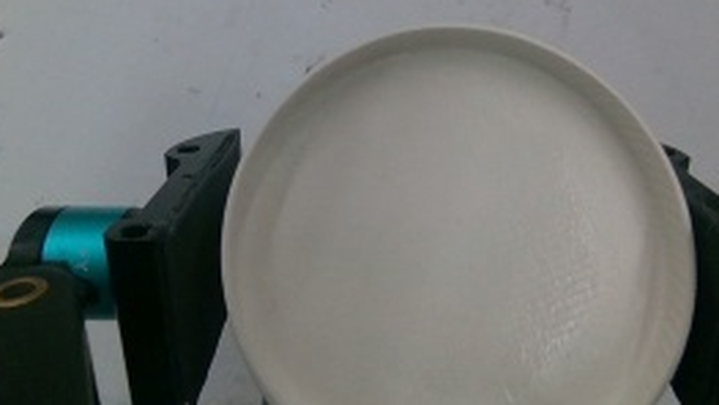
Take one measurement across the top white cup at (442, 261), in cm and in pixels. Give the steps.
True span ≈ 6.4 cm
Edge pixels: (225, 261), (693, 261)
Span in pixels = 693 − 225 = 468 px
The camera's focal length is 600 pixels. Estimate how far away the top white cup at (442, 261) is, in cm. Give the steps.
Distance = focal length × true span ÷ span in pixels = 600 × 6.4 ÷ 468 = 8.2 cm
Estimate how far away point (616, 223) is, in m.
0.084
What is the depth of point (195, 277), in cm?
8.4
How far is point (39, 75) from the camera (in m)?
0.284
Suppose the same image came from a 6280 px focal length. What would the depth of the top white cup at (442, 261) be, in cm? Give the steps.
Distance = focal length × true span ÷ span in pixels = 6280 × 6.4 ÷ 468 = 85.9 cm
